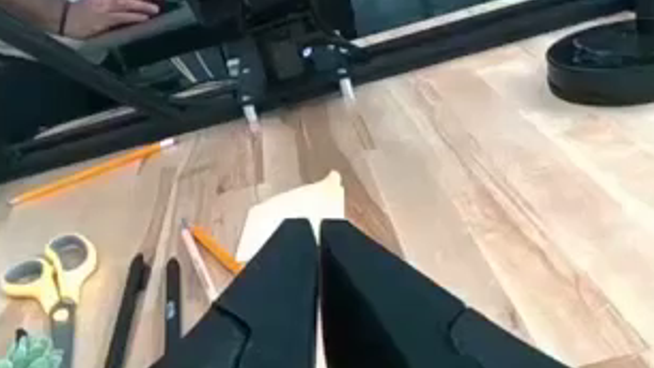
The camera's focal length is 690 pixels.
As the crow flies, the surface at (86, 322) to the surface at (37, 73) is 47.6 centimeters.
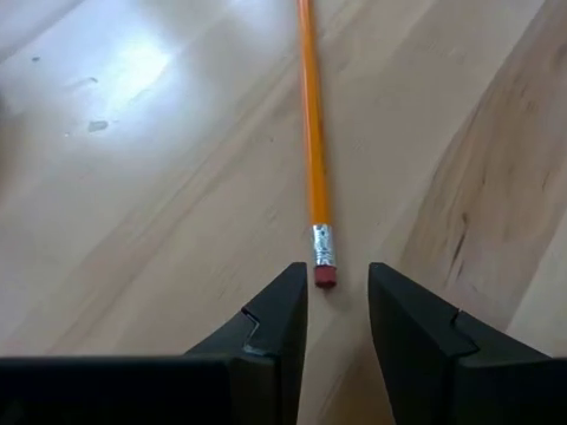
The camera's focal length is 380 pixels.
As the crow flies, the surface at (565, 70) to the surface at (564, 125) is 2.9 centimeters.
